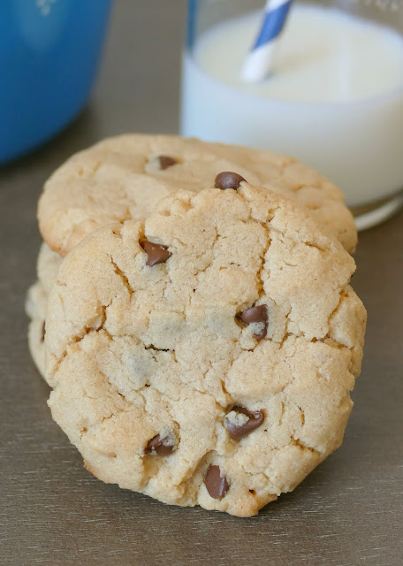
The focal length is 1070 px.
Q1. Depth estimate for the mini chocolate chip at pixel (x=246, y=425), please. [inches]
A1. 9.2

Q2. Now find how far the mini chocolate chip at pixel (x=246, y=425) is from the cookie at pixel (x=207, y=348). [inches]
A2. 0.7

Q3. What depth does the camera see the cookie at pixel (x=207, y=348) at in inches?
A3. 9.3

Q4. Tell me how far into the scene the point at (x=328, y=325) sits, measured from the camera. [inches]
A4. 9.3

